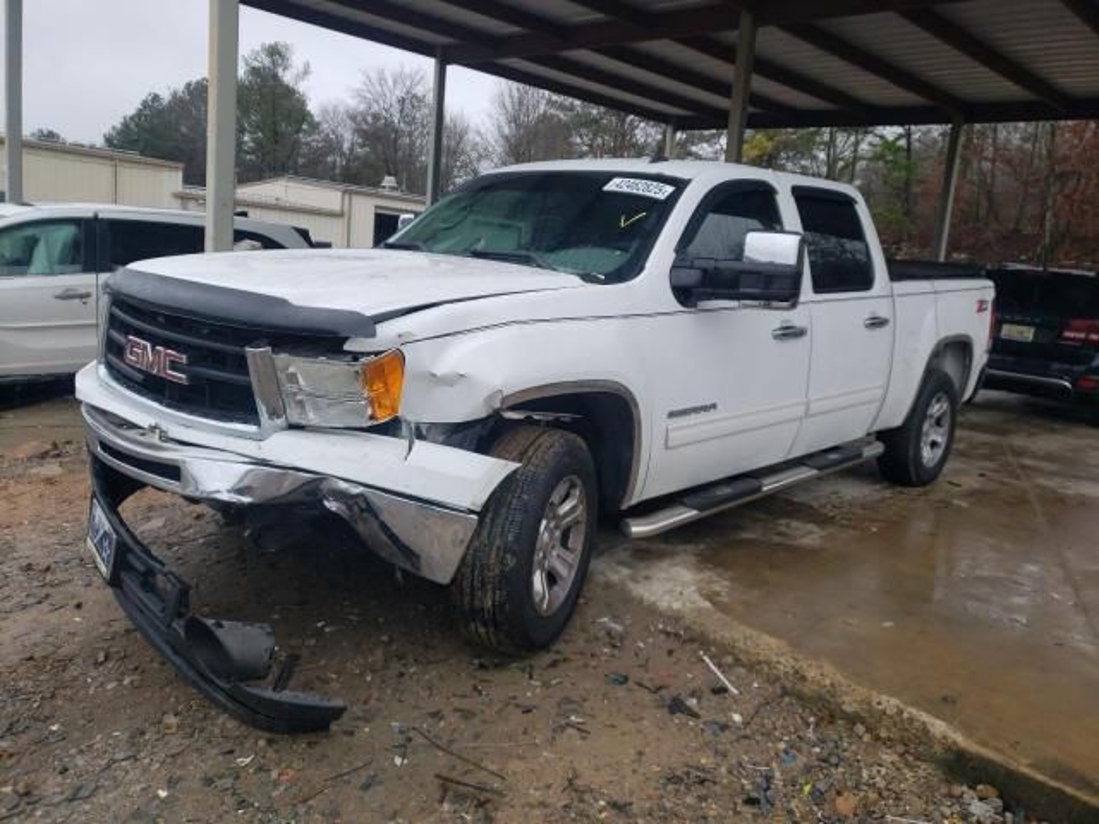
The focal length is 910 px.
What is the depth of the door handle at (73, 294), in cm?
727.0
